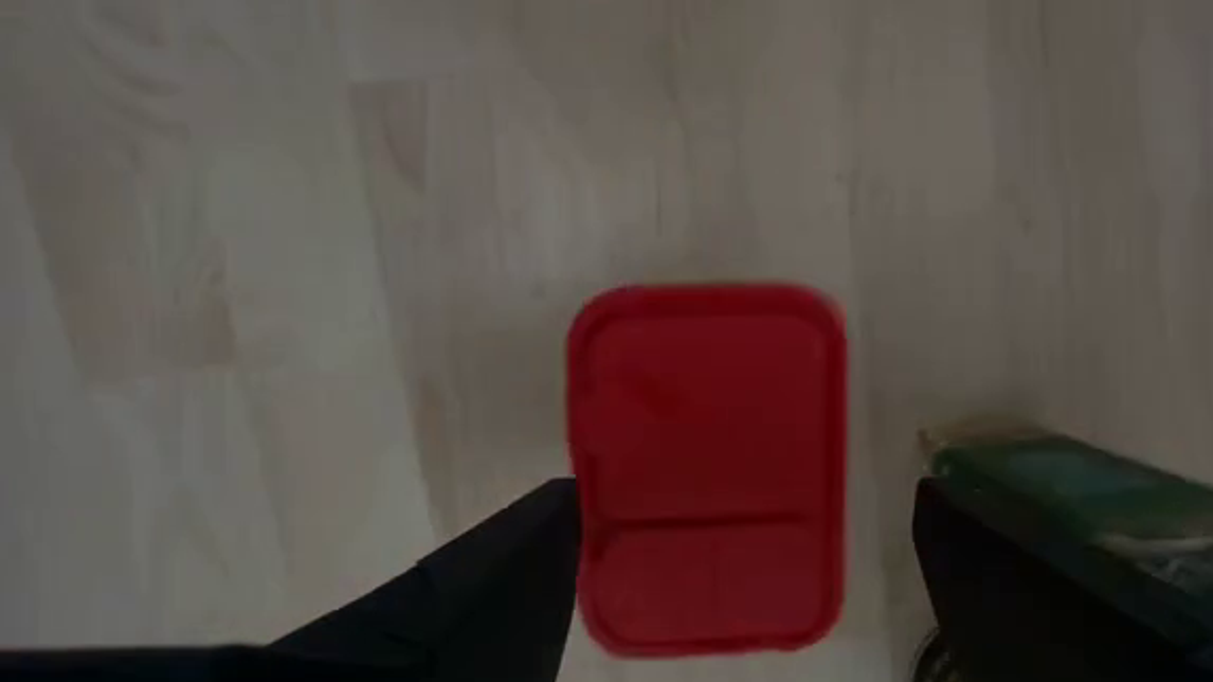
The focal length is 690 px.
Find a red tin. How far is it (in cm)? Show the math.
Position in the image: (710, 467)
Opposite edges: (705, 284), (705, 655)
Span in pixels = 655 - 284 = 371 px
Actual span: about 6.4 cm
Depth = focal length * actual span / span in pixels = 690 * 6.4 / 371 = 11.9 cm
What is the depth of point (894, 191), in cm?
19.0
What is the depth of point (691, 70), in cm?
18.2
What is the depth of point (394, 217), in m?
0.18
